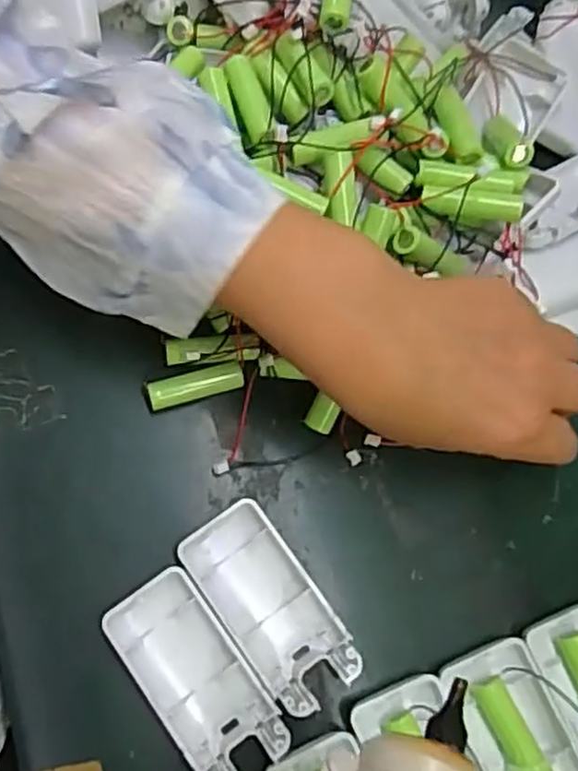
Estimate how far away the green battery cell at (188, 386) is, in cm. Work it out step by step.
Edge pixels: (146, 398), (243, 372)
True span ≈ 5.2 cm
Span in pixels = √((243 − 146)² + (398 − 372)²) = 100 px
Focal length ≈ 700 px
Depth = focal length × true span / span in pixels = 700 × 5.2 / 100 = 36.4 cm
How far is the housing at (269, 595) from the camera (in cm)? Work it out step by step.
Edge pixels: (194, 532), (319, 710)
True span ≈ 10.3 cm
Span in pixels = √((319 − 194)² + (710 − 532)²) = 218 px
Depth = focal length × true span / span in pixels = 700 × 10.3 / 218 = 33.1 cm
